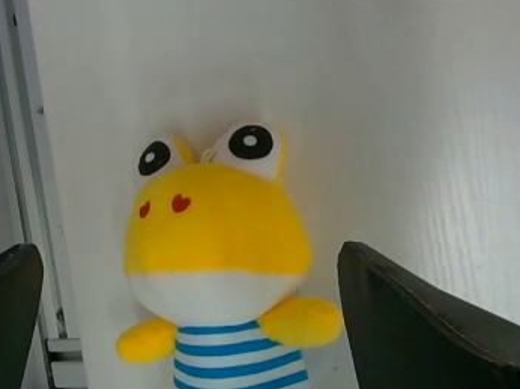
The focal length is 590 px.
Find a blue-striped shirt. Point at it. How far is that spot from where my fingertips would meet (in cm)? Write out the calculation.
Where the fingertips would meet: pixel (187, 258), depth ≈ 14.9 cm
Blue-striped shirt: pixel (241, 380), depth ≈ 31.6 cm
Ahead = object depth − fingertip depth = 31.6 − 14.9 = 16.7 cm
Right of the fingertips ≈ 3.0 cm
Down from the fingertips ≈ 8.8 cm
Total distance = √(ahead² + right² + down²) = √(16.7² + 3.0² + 8.8²) = 19.1 cm
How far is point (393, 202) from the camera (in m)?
0.351
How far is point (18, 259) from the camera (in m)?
0.131
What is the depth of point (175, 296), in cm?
31.9
